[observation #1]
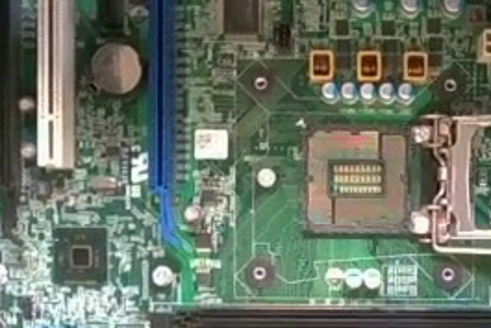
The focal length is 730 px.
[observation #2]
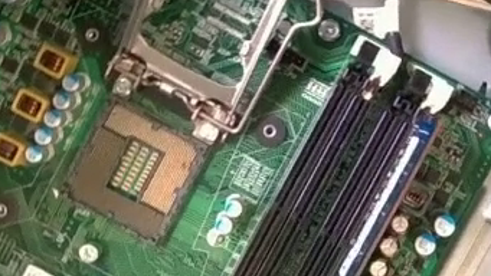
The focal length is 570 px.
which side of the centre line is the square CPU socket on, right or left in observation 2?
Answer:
Left
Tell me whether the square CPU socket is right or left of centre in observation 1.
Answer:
Right
